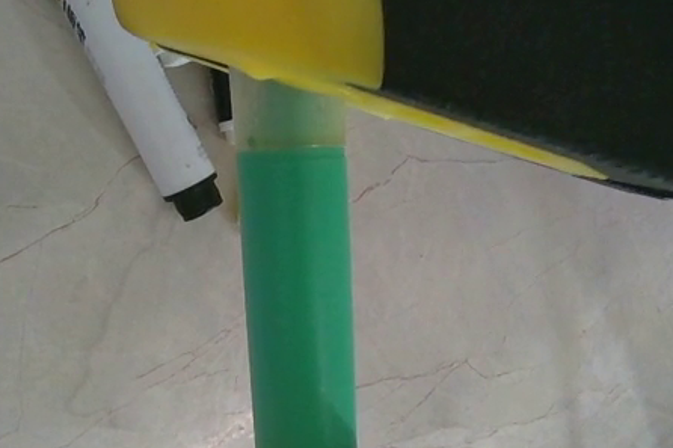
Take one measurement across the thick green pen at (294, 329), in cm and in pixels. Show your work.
Real size: about 1.5 cm
Edge pixels: (247, 333), (353, 326)
Size in pixels = sqrt((353 - 247)^2 + (333 - 326)^2) = 106 px
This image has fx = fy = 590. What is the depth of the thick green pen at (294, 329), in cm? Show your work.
Distance from the camera = focal length * real size / size in pixels = 590 * 1.5 / 106 = 8.3 cm
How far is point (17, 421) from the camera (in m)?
0.16
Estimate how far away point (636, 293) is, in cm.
30.3
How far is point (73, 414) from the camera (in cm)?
16.4
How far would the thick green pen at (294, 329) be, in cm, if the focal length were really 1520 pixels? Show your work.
Distance from the camera = focal length * real size / size in pixels = 1520 * 1.5 / 106 = 21.5 cm
